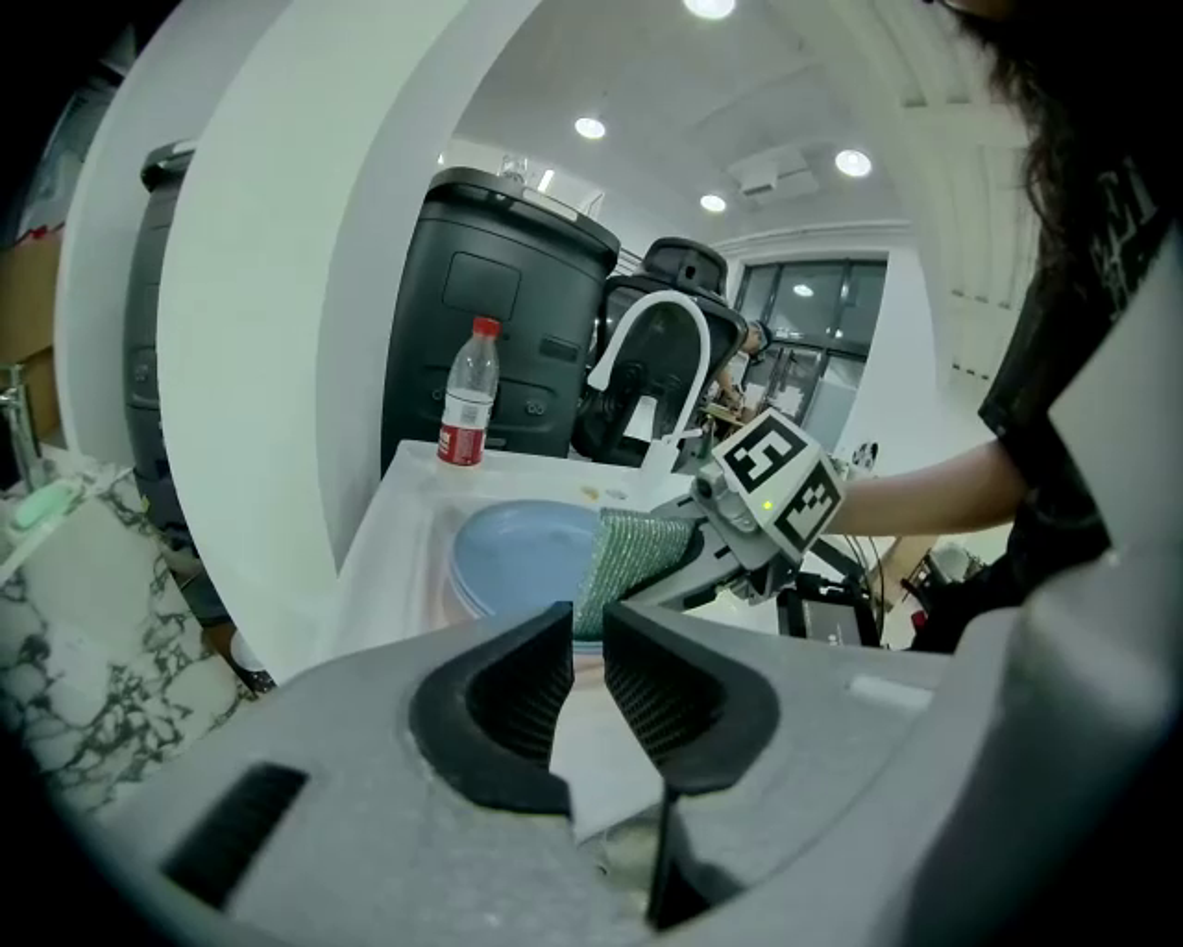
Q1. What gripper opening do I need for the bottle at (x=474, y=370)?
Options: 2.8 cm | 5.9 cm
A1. 5.9 cm

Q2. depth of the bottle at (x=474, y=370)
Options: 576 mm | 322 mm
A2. 322 mm

